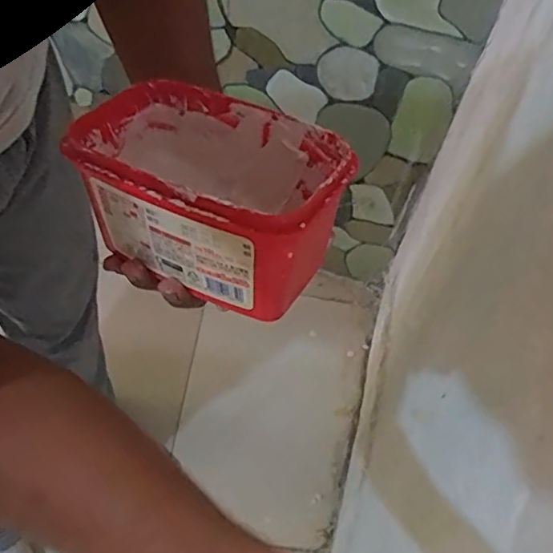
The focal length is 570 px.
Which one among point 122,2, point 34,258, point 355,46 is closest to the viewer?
point 122,2

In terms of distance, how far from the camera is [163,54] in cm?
46.1

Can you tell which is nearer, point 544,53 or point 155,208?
point 155,208

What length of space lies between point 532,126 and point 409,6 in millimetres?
471

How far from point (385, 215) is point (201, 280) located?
102.5 cm

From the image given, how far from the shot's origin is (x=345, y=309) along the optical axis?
4.854 ft

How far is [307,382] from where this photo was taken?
1.390 meters

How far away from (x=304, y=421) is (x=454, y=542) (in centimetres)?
90.5

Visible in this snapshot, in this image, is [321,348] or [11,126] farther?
[321,348]

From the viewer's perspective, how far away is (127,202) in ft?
1.057

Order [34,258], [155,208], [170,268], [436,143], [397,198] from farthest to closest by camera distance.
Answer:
1. [397,198]
2. [436,143]
3. [34,258]
4. [170,268]
5. [155,208]

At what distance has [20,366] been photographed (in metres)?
0.325

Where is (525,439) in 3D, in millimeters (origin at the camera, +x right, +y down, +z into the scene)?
(173, 113, 397)

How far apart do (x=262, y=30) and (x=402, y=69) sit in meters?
0.260

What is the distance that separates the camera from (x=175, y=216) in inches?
12.15

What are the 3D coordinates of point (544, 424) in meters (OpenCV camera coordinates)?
(0.178, 0.098, 0.379)

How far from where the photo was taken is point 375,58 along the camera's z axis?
1016 mm

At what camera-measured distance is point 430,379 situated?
27.73 inches

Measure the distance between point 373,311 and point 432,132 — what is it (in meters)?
0.522

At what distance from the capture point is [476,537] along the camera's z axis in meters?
0.428

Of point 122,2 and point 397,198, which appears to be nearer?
point 122,2

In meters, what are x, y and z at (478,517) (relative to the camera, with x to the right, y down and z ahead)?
(0.154, 0.184, 0.436)

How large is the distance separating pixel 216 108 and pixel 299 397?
3.606 feet
